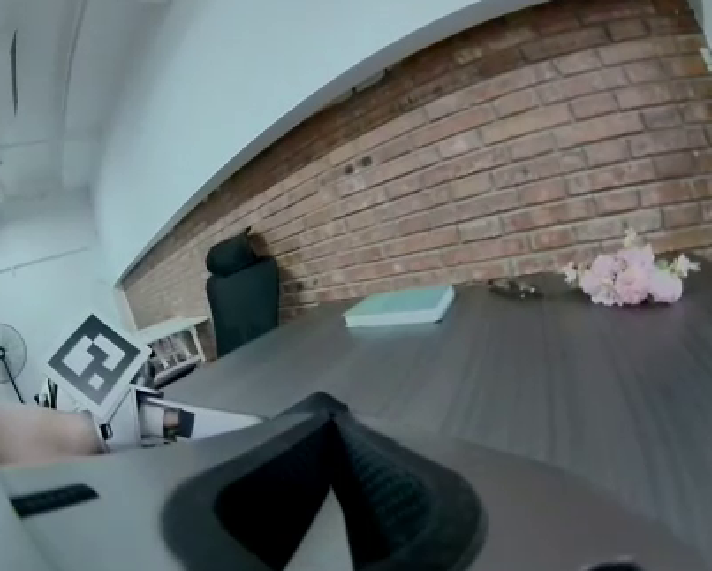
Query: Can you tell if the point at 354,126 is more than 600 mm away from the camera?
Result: yes
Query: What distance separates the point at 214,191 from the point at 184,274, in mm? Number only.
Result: 813
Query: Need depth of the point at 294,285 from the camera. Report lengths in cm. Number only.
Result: 113.2
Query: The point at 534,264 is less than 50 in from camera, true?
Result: yes
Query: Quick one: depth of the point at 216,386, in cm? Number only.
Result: 51.7
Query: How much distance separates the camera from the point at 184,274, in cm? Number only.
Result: 173.7
